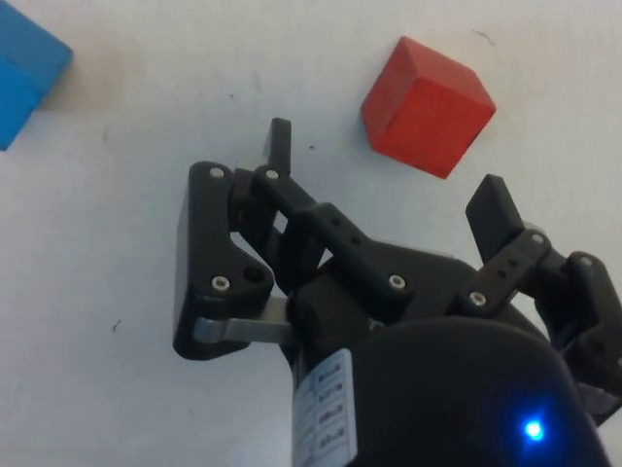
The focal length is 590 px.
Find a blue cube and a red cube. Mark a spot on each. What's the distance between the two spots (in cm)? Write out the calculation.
Blue cube: pixel (25, 79), depth ≈ 28.5 cm
Red cube: pixel (426, 106), depth ≈ 30.3 cm
Offset in the image plane ≈ 19.5 cm
Depth offset = 30.3 - 28.5 = 1.8 cm
Total distance = sqrt(offset in the image plane^2 + depth offset^2) = sqrt(19.5^2 + 1.8^2) = 19.6 cm
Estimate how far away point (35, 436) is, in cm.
55.7
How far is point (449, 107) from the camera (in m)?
0.304
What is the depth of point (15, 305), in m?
0.448
